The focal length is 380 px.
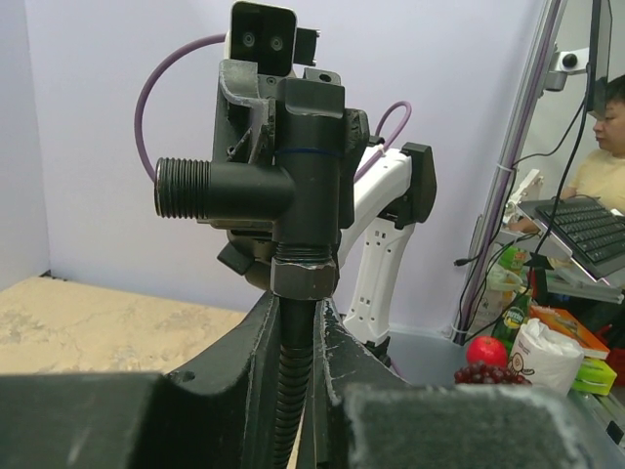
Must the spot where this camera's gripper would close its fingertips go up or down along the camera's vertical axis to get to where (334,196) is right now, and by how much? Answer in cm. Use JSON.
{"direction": "up", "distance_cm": 3.8}

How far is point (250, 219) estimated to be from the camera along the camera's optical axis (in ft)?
0.432

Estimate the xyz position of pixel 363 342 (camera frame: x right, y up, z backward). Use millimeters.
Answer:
(70, -163, -592)

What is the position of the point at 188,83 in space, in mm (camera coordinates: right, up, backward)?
(-275, 327, -803)

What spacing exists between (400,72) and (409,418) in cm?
82.3

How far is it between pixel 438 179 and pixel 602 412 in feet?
1.803

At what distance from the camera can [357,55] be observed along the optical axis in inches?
29.81

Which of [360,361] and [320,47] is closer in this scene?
[360,361]

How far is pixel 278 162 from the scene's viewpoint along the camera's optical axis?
0.131 meters

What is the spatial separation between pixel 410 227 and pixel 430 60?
40.9 centimetres

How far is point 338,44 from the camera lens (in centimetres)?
75.4

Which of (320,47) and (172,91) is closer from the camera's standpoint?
(320,47)

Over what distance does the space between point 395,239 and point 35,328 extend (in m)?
0.706

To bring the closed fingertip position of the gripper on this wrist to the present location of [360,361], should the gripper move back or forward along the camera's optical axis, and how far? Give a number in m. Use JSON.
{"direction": "back", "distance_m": 0.067}

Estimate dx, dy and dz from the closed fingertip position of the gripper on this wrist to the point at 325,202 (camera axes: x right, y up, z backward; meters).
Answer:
(0.011, 0.036, 0.019)

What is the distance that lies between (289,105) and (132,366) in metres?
0.689

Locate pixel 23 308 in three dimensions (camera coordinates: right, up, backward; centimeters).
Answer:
(-61.4, -14.7, -78.4)

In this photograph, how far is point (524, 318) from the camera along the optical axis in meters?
0.783

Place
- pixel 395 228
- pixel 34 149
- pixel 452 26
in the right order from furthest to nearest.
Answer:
pixel 34 149 → pixel 452 26 → pixel 395 228

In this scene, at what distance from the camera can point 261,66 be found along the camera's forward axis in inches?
9.85

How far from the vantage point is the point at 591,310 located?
1.350 metres

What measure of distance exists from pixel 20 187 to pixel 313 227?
0.984 meters

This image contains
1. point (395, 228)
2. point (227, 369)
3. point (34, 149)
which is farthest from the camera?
point (34, 149)

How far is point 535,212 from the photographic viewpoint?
25.13 inches

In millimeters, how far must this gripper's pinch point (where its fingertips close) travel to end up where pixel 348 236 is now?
247

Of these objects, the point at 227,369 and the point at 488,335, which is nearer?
the point at 227,369

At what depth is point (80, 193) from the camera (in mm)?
908
